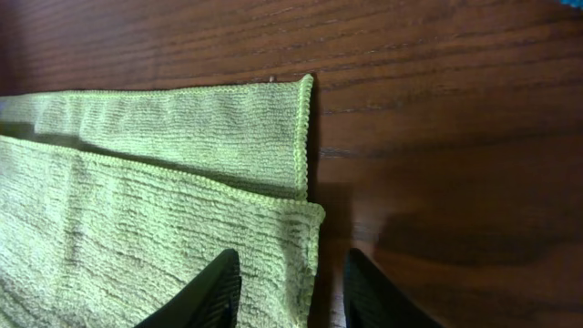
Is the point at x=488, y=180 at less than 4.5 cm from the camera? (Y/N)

N

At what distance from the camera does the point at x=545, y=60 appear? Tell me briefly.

That's 9.0 cm.

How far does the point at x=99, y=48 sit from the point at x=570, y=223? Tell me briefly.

The distance is about 24.2 cm.

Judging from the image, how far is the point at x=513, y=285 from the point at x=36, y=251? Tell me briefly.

I'd say 24.5 cm.

